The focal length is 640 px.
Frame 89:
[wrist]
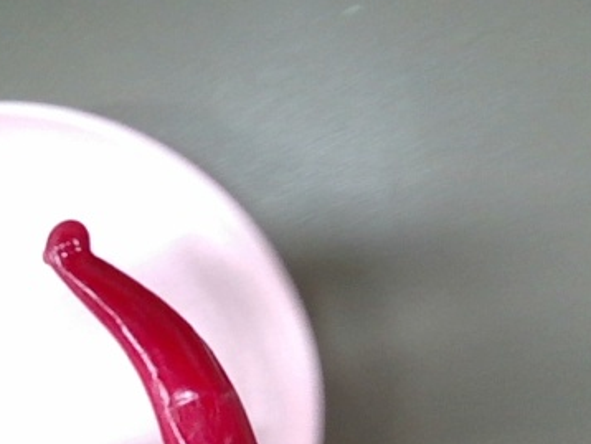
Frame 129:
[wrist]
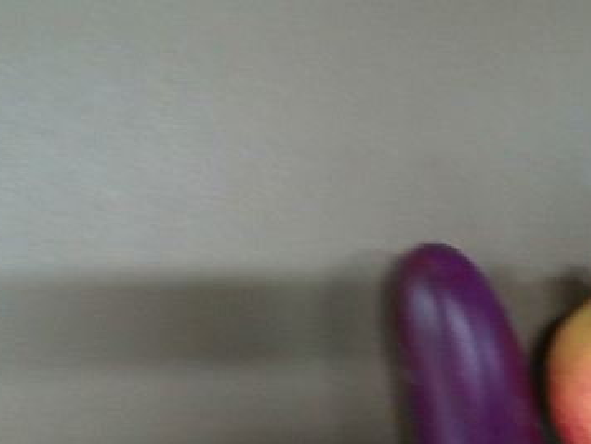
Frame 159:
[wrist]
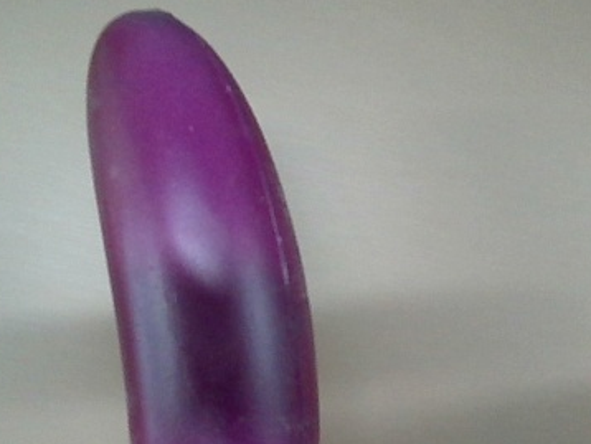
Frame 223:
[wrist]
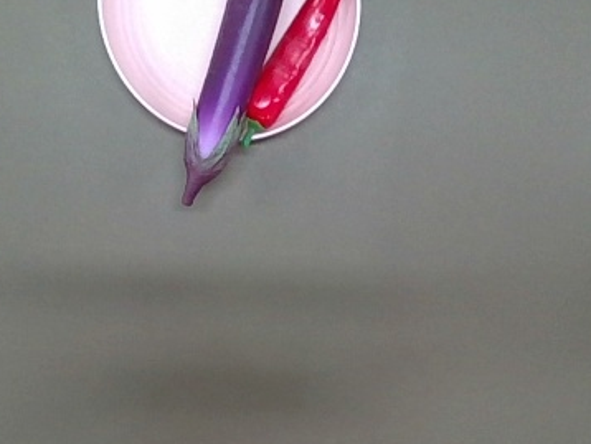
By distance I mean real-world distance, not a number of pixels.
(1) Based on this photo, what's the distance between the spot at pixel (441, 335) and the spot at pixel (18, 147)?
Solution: 39.5 centimetres
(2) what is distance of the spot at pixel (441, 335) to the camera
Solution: 57.3 centimetres
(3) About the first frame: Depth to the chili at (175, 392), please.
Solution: 13.5 centimetres
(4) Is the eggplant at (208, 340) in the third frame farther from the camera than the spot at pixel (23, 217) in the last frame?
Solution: No
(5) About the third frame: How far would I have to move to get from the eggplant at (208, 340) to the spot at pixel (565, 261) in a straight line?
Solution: 18.0 centimetres
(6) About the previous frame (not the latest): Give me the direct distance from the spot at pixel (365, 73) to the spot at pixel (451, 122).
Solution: 3.7 centimetres
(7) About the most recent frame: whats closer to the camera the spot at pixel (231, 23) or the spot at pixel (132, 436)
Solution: The spot at pixel (231, 23)
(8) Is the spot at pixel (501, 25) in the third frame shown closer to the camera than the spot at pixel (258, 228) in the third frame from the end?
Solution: No
